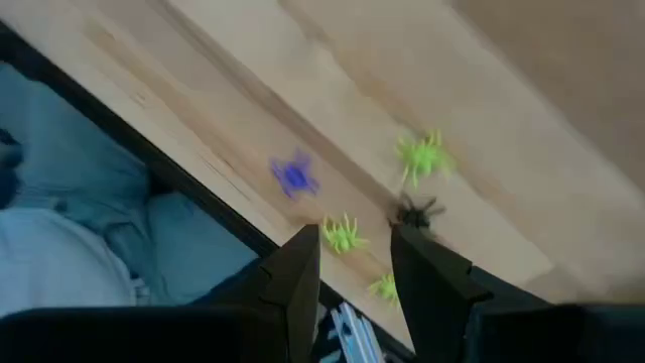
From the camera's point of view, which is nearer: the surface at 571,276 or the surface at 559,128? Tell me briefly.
The surface at 559,128 is closest.
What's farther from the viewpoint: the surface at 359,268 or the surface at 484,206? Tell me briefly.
The surface at 359,268 is farther.
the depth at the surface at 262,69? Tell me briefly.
About 0.181 m from the camera.
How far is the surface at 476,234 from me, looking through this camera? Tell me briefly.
The surface at 476,234 sits about 0.193 m away.
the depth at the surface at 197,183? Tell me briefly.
I'd estimate 0.237 m.
